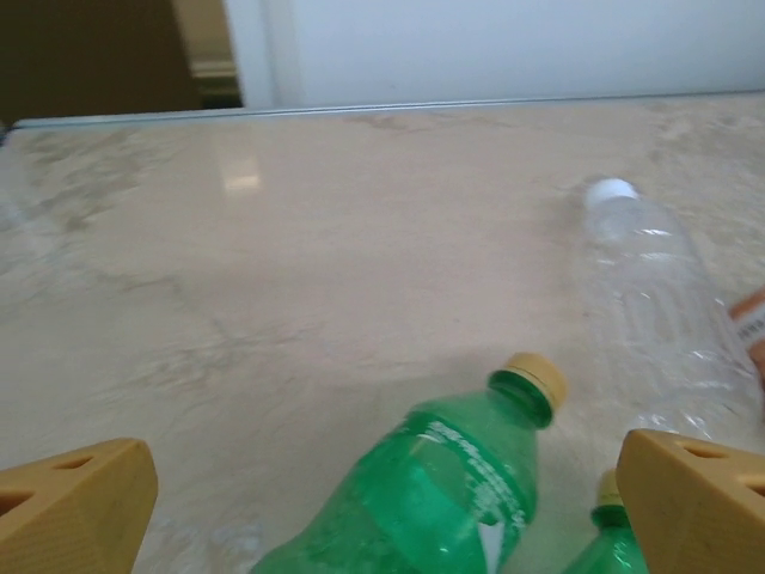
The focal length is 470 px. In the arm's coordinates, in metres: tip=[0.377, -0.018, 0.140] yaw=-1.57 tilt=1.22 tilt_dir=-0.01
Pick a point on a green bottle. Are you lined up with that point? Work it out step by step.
Green bottle: at (460, 478)
Going straight down, the gripper lands at: (376, 549)
Error right in the picture ≈ 0.027 m
Error up in the picture ≈ 0.020 m
Picture right, in the arm's axes = (cos(yaw), sin(yaw)) = (cos(-1.57), sin(-1.57)) = (0.001, -1.000)
Picture up, in the arm's axes = (-sin(yaw), cos(yaw)) = (1.000, 0.001)
Move = error right × picture right + error up × picture up = 0.027 × (0.001, -1.000) + 0.020 × (1.000, 0.001) = (0.020, -0.027) m
Goal = tip + move = (0.377, -0.018) + (0.020, -0.027) = (0.397, -0.045) m
Length of the move = √(0.020² + (-0.027)²) = 0.034 m
Lined up (within 0.02 m)? 0.034 ≥ 0.02, so no
